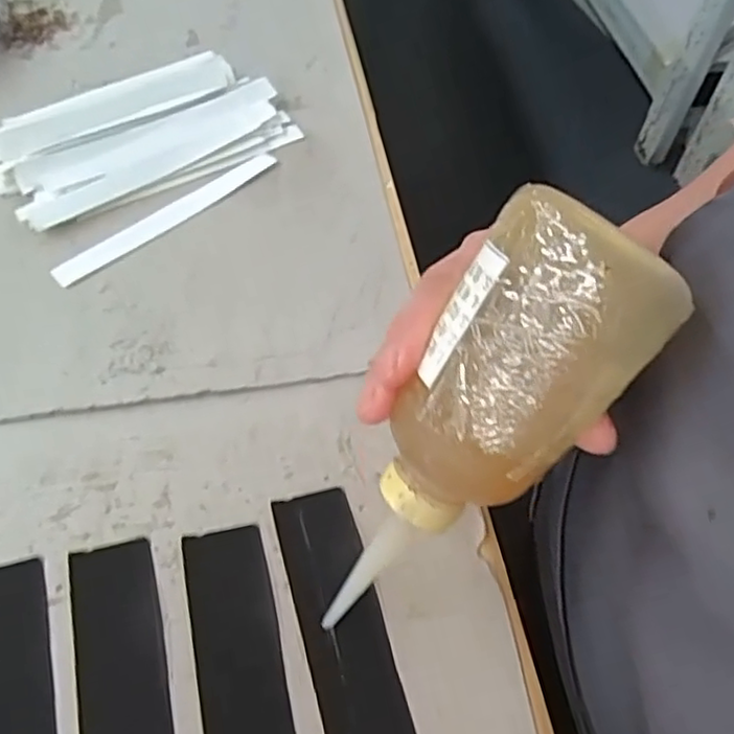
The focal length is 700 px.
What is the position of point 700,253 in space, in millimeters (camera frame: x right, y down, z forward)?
(108, -37, 228)

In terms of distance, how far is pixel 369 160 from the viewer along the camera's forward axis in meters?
0.43

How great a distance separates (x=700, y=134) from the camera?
148.1 centimetres

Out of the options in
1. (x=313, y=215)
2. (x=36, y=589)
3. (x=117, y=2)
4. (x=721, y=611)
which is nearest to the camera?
(x=721, y=611)

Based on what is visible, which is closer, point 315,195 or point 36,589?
point 36,589

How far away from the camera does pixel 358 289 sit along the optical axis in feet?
1.21

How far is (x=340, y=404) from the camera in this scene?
331mm

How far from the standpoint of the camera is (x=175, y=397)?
329 mm

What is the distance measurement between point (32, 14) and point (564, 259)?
0.47 metres

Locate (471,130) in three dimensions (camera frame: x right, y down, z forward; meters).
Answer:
(0.310, -0.702, 2.098)

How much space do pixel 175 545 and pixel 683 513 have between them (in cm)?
19.5

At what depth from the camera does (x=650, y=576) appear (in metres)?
0.21

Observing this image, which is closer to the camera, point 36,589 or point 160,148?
point 36,589

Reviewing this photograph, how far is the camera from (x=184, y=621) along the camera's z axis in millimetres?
275

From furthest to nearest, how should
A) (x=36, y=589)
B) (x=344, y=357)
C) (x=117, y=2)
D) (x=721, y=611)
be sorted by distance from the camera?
(x=117, y=2), (x=344, y=357), (x=36, y=589), (x=721, y=611)

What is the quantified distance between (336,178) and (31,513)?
245 mm

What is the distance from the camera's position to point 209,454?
315 mm

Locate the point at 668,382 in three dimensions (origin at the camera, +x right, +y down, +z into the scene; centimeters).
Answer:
(9.6, 0.5, 22.2)

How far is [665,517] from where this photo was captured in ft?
0.69

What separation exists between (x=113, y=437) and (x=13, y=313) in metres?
0.10

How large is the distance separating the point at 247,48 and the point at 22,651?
15.40 inches

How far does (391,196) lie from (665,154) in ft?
4.66

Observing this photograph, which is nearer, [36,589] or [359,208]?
[36,589]
